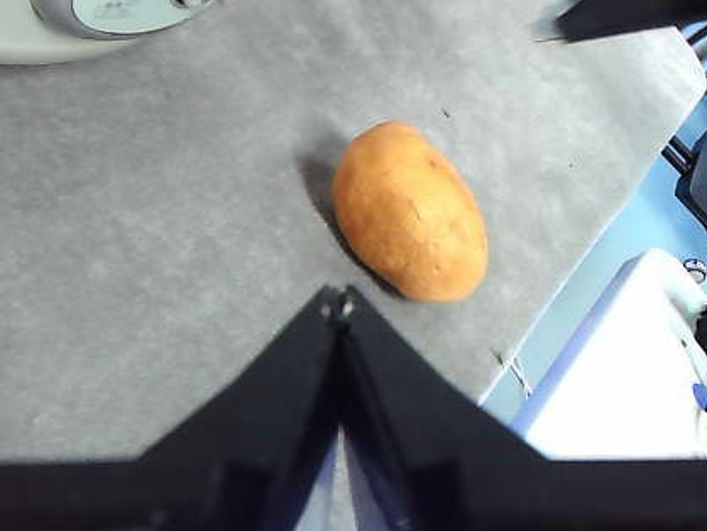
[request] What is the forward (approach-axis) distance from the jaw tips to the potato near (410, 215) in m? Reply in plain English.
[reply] The gripper's remaining advance to be level with the potato near (410, 215) is 0.201 m.
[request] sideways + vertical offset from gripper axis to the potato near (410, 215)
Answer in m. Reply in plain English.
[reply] The alignment correction needed for the potato near (410, 215) in the gripper frame is 0.033 m right and 0.075 m down.
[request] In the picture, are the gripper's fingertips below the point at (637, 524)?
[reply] No.
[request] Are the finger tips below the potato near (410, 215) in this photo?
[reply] Yes.
